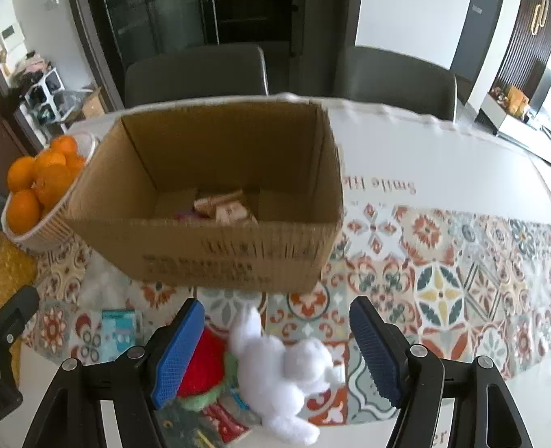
<question>The surface at [175, 292]: less than 41 centimetres from camera? Reply YES or NO.</question>
<answer>YES</answer>
<question>Give me the direct distance from the surface at [173, 189] to the surface at [218, 362]. Roughly is fine. Say it as you would aloud.</question>
<answer>Twenty-five centimetres</answer>
<question>Between the surface at [370, 116] and the surface at [129, 84], how far is it? Roughly is fine. Say it as you would aloud.</question>
<answer>Fifty-nine centimetres</answer>
